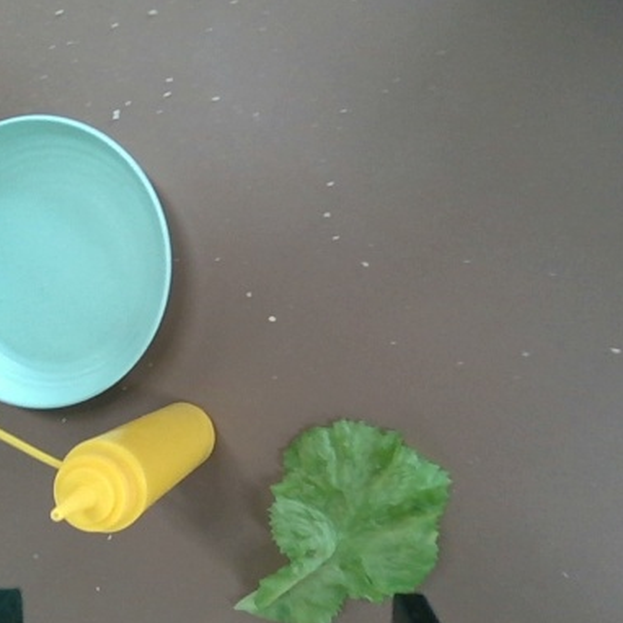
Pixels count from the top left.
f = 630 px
Query: Tap the yellow squeeze bottle near x=114, y=473 on its side nearest the green lettuce leaf. Does it scoot left or right as the camera sees it?
Result: left
Query: If the image gets a direction arrow showing which way the yellow squeeze bottle near x=114, y=473 must move to reach the gripper, does it point right or left?
Result: right
Query: From the camera's view, which side of the gripper, right or left, is opposite the side the green lettuce leaf is on?
Result: left
Query: Rotate the picture 90 degrees clockwise: which edge, bottom or top, is the plate near x=43, y=245 now closer to?
Result: top
